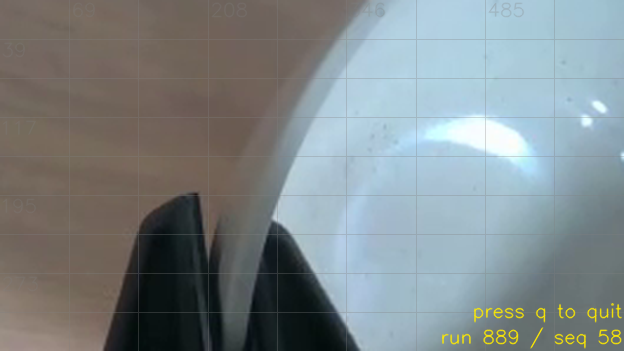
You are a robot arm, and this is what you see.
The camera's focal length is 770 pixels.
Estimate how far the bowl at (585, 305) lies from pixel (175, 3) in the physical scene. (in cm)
12.1

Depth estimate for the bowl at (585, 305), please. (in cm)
19.7

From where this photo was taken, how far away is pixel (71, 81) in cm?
16.3

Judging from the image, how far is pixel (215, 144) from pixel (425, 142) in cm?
4.8

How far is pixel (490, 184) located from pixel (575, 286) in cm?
3.2

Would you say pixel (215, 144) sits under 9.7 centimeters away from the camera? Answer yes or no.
No

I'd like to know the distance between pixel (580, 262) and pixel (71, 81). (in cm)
12.7

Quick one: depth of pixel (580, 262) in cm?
19.8

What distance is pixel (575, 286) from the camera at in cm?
19.8

